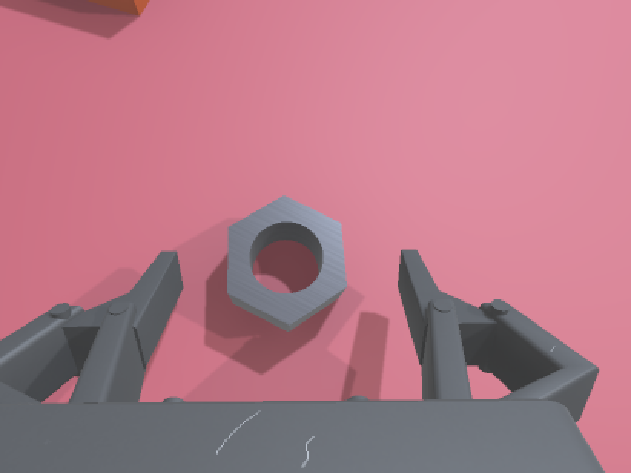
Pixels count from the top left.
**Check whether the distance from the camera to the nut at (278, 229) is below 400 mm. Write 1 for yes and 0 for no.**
1

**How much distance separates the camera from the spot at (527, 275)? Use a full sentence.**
In camera coordinates, the spot at (527, 275) has a depth of 16.9 cm.

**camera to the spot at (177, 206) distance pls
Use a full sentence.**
Seen from the camera, the spot at (177, 206) lies at a depth of 16.7 cm.

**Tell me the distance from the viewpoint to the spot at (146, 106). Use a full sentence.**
Looking through the camera, the spot at (146, 106) is about 17.9 cm away.

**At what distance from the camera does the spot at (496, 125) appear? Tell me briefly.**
The depth of the spot at (496, 125) is 19.0 cm.

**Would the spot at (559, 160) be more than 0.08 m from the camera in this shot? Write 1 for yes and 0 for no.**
1

